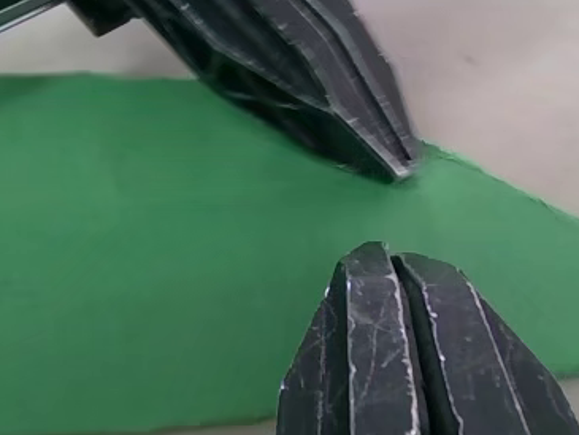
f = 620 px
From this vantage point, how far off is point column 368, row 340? 0.068 meters
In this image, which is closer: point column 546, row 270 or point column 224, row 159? point column 546, row 270
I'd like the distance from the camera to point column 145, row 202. 0.122 meters
